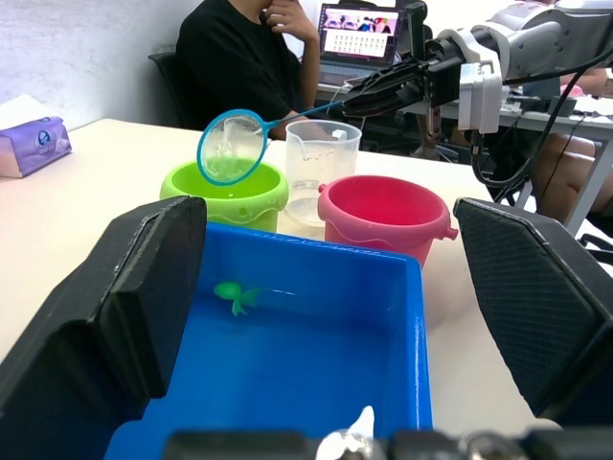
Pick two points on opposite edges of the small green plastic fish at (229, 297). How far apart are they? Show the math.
Actual size ~ 3.3 cm
Opposite edges: (215, 294), (254, 304)
Apparent size = sqrt((254 - 215)**2 + (304 - 294)**2) = 40 px
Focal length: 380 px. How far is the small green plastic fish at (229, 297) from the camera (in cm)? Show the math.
Depth = focal length * actual size / apparent size = 380 * 3.3 / 40 = 31.4 cm
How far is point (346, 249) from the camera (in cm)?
27.5
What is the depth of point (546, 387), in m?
0.065
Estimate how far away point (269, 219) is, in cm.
32.3
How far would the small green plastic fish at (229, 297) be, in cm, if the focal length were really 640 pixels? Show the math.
Depth = focal length * actual size / apparent size = 640 * 3.3 / 40 = 52.8 cm
